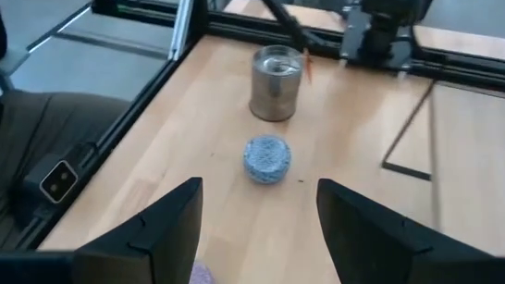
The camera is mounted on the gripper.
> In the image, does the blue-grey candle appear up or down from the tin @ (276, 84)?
down
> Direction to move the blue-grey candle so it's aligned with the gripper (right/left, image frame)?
left
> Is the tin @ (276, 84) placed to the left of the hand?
No.
